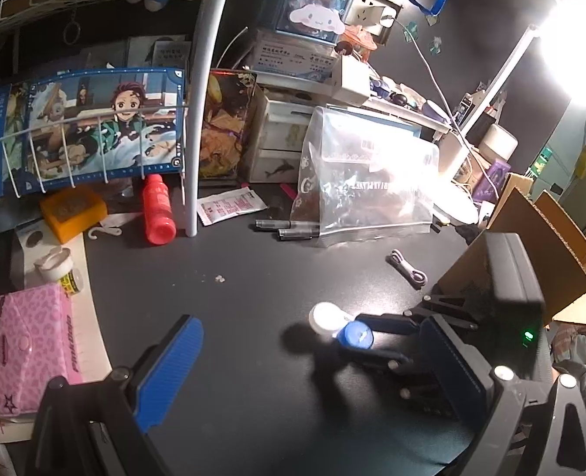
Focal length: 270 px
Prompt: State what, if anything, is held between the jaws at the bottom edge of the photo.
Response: Nothing appears to be held between the open jaws.

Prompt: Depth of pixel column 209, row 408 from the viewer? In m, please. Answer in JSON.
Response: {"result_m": 0.170}

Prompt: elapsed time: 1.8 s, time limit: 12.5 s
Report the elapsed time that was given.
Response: The elapsed time is 1.8 s.

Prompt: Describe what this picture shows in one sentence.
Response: A cluttered dark desktop is seen past a black gripper with blue pads, with a clear pouch, a red bottle, a cardboard box and a black mechanical device around it.

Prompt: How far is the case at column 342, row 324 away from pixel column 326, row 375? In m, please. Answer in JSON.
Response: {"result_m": 0.049}

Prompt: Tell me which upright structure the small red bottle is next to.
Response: The red bottle is next to a grey metal pole.

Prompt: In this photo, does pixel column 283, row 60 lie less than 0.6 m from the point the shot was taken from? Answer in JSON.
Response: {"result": true}

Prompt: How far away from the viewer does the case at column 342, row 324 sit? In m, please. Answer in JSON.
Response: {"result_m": 0.227}

